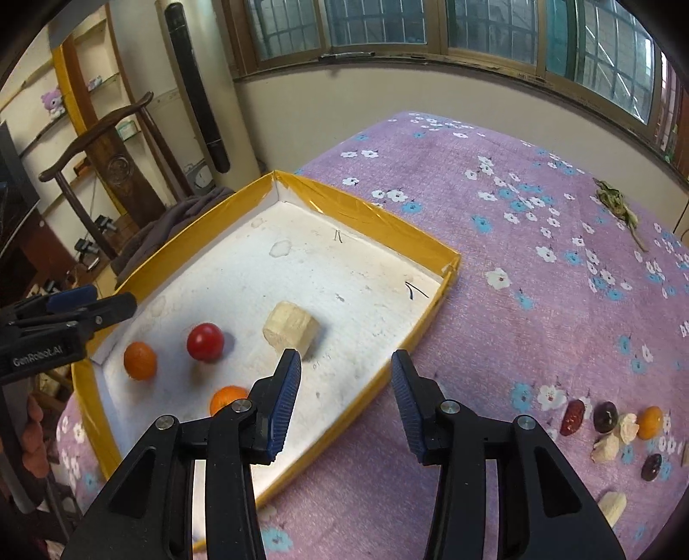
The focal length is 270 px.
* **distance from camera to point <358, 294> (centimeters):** 21.8
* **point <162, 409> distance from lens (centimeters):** 16.5
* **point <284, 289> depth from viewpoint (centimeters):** 22.8
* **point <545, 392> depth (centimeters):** 14.5
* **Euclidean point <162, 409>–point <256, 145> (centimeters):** 209.3
